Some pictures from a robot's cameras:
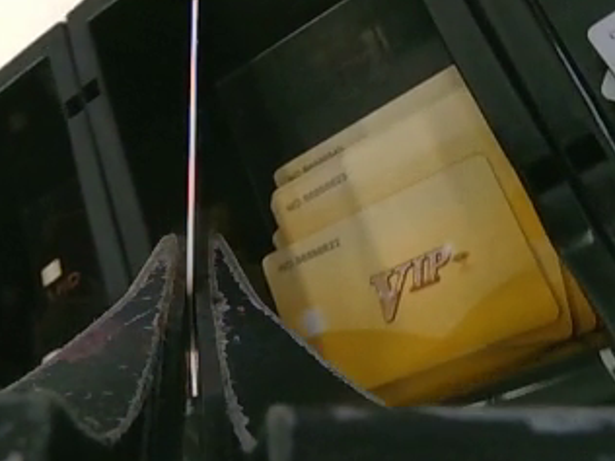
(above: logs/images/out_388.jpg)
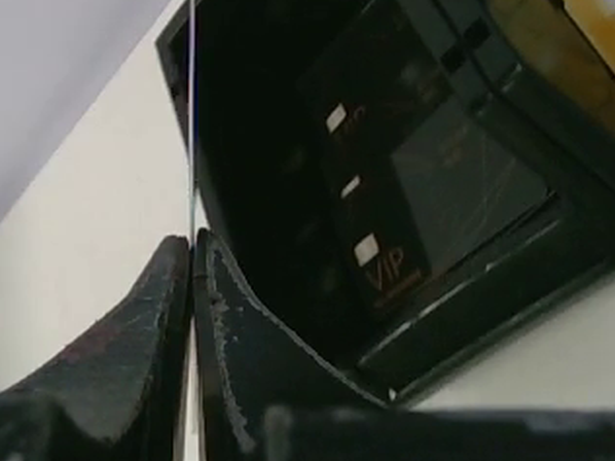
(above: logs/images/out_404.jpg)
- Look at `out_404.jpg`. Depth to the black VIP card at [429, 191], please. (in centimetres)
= 29.7
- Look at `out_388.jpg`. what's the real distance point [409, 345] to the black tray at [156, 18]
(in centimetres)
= 13.6
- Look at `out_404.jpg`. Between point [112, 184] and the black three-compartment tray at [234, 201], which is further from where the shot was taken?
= point [112, 184]
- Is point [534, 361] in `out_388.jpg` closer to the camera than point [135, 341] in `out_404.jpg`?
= No.
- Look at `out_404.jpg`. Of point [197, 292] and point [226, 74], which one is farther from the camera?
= point [226, 74]
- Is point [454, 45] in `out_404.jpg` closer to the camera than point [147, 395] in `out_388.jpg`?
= No.
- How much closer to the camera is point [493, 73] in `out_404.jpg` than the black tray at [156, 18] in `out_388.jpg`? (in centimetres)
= 4.9
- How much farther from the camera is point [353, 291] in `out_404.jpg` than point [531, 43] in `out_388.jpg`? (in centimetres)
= 12.8
